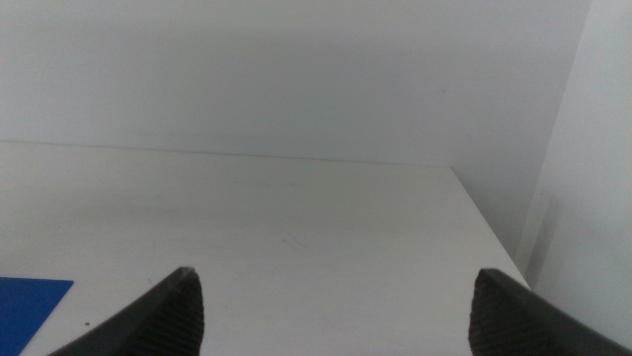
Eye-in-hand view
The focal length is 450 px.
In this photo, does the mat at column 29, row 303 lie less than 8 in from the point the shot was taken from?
no
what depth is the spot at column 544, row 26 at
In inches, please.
23.6 in
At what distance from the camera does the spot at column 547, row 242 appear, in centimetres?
64.6 cm
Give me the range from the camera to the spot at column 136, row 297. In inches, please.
15.0 in
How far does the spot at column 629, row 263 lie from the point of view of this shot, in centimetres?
48.5 cm
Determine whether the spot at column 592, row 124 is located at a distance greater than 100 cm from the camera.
no
